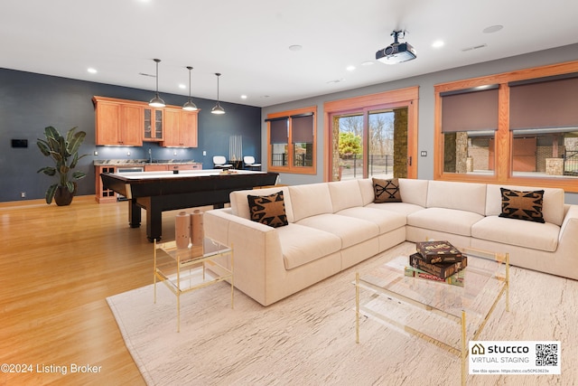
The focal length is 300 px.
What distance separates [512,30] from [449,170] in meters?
2.65

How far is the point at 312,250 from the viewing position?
255 centimetres

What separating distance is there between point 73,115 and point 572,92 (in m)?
9.66

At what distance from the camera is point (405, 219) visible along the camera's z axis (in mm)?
3863

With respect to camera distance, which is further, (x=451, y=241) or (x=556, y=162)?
(x=556, y=162)

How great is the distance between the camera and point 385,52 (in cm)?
395

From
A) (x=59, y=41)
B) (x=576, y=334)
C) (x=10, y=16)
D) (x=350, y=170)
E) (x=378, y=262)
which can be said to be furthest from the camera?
(x=350, y=170)

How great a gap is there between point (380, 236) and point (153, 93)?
7.29 meters

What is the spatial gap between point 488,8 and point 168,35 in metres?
4.14

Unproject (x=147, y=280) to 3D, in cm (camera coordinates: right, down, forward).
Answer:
(-133, 82, 279)

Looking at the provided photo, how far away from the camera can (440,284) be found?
1.98 m

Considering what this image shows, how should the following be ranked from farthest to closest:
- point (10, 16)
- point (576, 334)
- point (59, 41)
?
point (59, 41)
point (10, 16)
point (576, 334)

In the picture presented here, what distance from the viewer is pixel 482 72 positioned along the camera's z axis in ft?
17.7

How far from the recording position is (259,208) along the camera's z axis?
2896 millimetres

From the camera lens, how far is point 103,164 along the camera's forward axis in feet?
23.8

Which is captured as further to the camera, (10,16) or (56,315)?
(10,16)

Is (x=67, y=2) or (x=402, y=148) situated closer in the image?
(x=67, y=2)

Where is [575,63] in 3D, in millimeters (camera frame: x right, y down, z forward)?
(4355, -1961, 4516)

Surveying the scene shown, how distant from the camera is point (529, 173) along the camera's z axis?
17.0ft

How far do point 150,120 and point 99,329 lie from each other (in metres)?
6.85

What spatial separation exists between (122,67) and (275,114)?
16.0 feet

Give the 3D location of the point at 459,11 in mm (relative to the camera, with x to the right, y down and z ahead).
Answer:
(2027, -2162, 3541)

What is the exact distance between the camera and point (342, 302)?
2361 mm
